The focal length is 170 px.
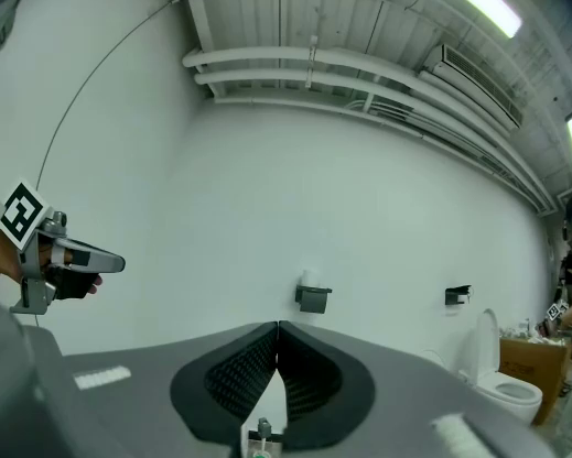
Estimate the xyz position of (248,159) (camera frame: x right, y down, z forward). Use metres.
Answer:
(-0.297, -0.564, 1.273)

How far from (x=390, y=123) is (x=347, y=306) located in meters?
1.749

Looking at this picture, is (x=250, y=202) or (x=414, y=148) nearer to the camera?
(x=250, y=202)

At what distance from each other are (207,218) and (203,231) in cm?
10.0

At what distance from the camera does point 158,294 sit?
94.8 centimetres

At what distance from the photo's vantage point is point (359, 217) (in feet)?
3.814

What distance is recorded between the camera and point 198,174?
1222 mm

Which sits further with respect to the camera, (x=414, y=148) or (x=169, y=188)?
(x=414, y=148)

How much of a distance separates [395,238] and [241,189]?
1.200m

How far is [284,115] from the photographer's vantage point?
1445mm

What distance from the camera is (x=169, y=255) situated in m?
1.031

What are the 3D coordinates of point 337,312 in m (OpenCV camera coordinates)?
(0.339, 0.535, 0.973)

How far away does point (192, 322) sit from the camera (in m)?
0.913

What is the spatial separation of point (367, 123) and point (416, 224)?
1096 mm

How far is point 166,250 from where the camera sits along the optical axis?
1041 millimetres

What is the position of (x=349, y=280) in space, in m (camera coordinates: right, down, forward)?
(0.428, 0.336, 1.034)

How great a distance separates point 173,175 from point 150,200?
0.978ft

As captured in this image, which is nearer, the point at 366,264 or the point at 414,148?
the point at 366,264

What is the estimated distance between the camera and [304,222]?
1.131m

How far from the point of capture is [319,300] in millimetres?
904
